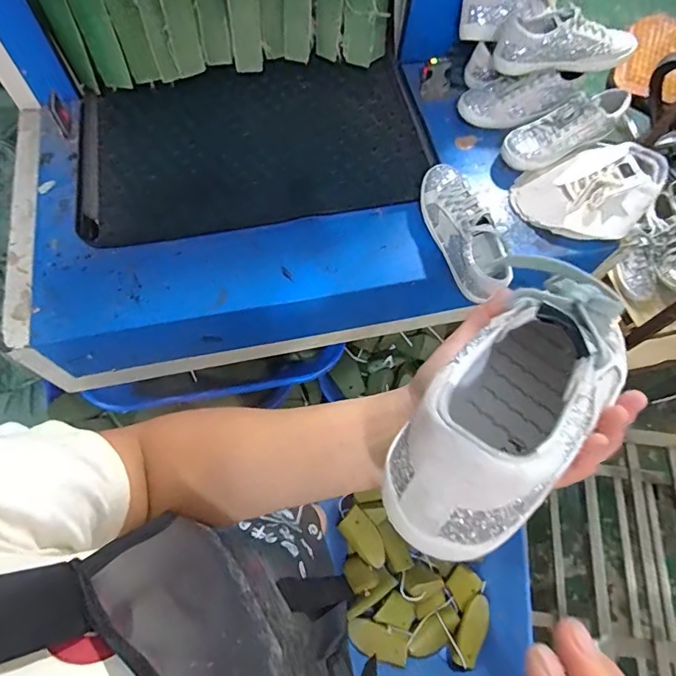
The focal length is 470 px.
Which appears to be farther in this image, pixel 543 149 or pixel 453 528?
pixel 543 149

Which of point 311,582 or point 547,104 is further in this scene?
point 547,104

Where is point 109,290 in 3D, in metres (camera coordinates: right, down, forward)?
(-0.356, -0.074, 0.735)

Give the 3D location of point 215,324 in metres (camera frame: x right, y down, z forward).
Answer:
(-0.197, -0.022, 0.756)

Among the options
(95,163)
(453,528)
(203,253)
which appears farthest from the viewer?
(95,163)

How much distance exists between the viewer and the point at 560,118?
807mm

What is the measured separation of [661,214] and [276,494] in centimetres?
121.1

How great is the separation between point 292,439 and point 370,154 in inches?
28.78

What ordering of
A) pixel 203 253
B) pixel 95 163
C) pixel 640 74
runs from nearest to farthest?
pixel 203 253 < pixel 95 163 < pixel 640 74

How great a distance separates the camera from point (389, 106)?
3.041 ft

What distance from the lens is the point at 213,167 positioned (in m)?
0.860

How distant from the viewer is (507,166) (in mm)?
851

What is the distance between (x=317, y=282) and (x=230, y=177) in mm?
278

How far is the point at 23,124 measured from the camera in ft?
2.870

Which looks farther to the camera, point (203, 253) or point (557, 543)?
point (557, 543)

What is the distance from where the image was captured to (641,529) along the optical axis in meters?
1.223

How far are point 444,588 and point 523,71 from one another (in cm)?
116.7

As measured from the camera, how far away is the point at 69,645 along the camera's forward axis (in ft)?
0.619

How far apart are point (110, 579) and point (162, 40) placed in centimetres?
93.0

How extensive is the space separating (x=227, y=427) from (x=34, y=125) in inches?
33.61

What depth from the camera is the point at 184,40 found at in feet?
2.834

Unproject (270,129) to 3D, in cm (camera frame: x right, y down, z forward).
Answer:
(-12.9, -39.9, 90.4)

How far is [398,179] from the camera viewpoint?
88.4cm
